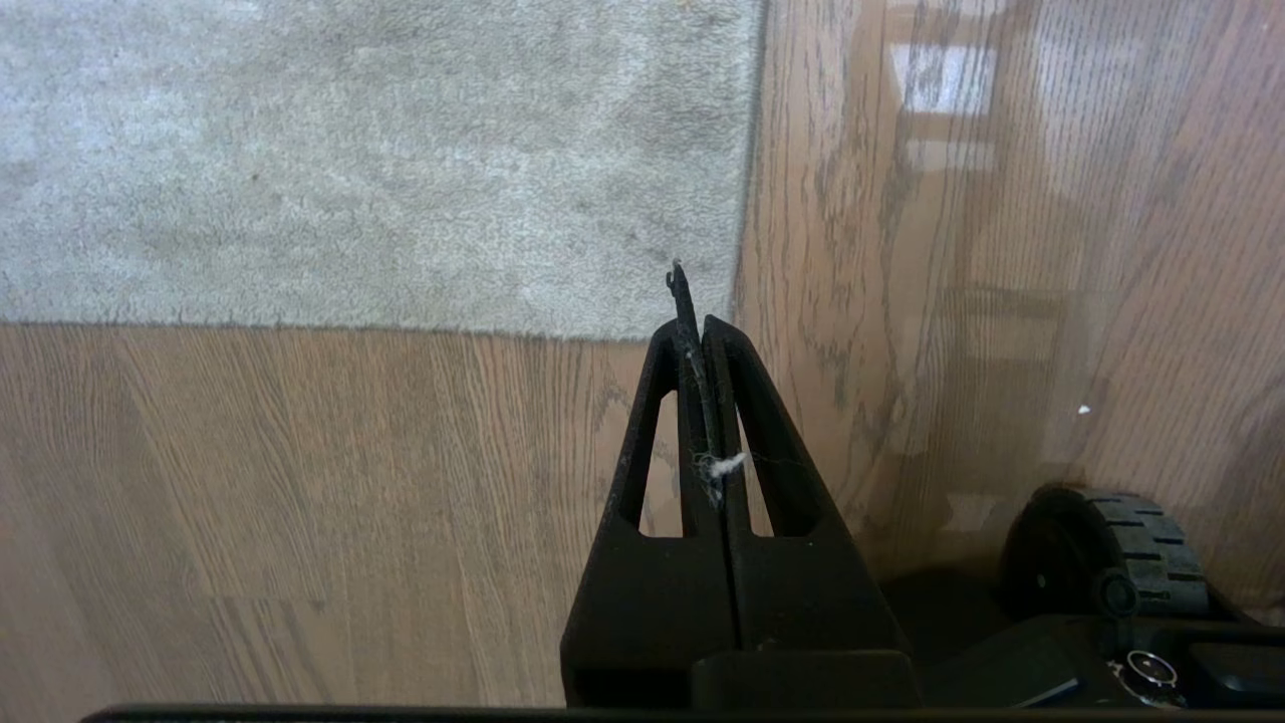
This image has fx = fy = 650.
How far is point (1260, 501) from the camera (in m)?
0.537
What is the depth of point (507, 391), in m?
0.522
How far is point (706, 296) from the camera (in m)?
0.466
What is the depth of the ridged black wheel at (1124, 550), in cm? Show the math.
Real span ≈ 13.4 cm
Edge pixels: (1004, 551), (1191, 550)
Span in the image = √((1191 − 1004)² + (551 − 550)²) = 187 px
Distance = focal length × real span / span in the image = 650 × 13.4 / 187 = 46.6 cm
